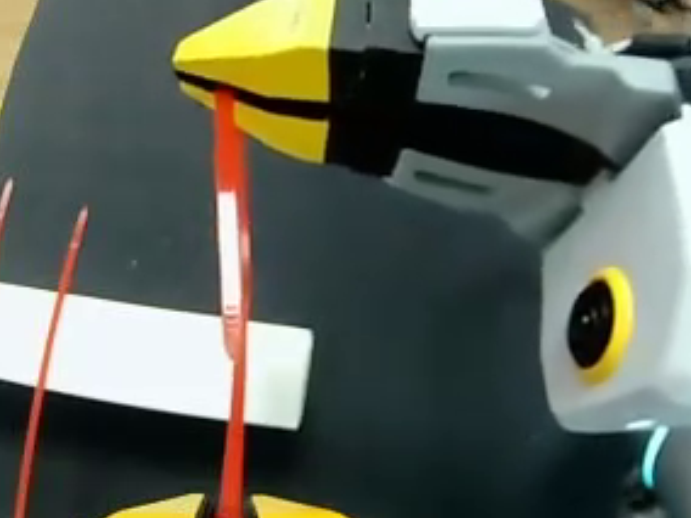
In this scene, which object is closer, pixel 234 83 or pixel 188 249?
pixel 234 83

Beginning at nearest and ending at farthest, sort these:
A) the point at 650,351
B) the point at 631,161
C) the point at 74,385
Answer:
the point at 650,351
the point at 631,161
the point at 74,385

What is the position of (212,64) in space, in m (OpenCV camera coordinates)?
(-0.033, -0.052, 0.127)

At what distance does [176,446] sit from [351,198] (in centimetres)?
26.0

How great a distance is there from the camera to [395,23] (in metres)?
0.11

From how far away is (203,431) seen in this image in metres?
0.39

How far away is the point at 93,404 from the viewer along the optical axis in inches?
14.50

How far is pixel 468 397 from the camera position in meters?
0.45

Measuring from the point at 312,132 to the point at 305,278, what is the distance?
29.7 centimetres

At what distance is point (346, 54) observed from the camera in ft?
0.37

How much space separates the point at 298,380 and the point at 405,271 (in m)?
0.18

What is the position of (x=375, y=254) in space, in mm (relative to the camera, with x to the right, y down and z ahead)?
(27, -4, 454)

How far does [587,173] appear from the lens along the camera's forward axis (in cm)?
13.5

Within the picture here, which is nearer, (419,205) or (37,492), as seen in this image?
(37,492)

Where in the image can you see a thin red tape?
[229, 288]

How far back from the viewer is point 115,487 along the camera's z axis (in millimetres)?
359

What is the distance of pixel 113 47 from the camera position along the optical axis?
438 mm

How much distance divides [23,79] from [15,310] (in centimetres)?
27.3
